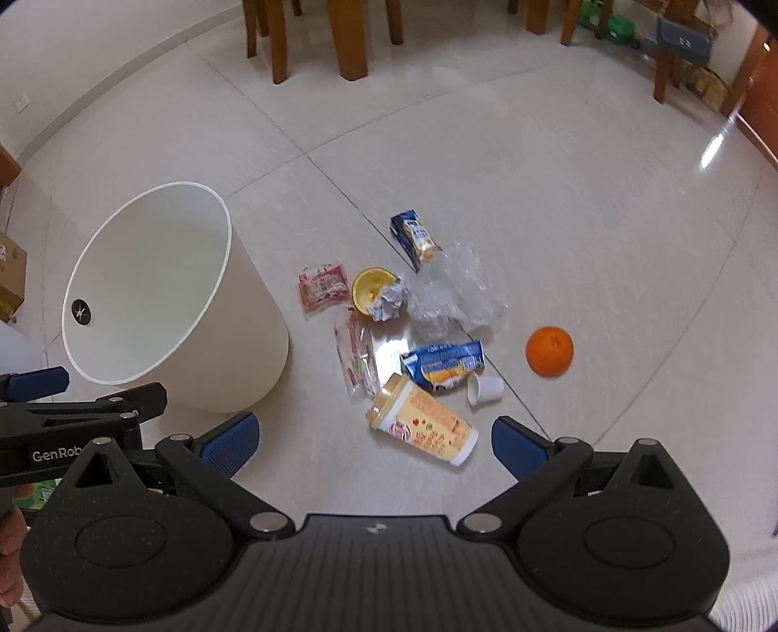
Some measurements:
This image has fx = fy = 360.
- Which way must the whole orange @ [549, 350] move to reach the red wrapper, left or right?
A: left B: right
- A
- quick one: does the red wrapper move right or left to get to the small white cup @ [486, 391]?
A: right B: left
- A
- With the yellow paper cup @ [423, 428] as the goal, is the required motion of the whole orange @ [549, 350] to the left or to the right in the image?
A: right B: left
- B
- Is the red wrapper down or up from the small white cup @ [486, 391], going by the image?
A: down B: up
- B
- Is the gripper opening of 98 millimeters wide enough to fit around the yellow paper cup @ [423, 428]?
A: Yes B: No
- A
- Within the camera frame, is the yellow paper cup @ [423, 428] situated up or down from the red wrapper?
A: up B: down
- B
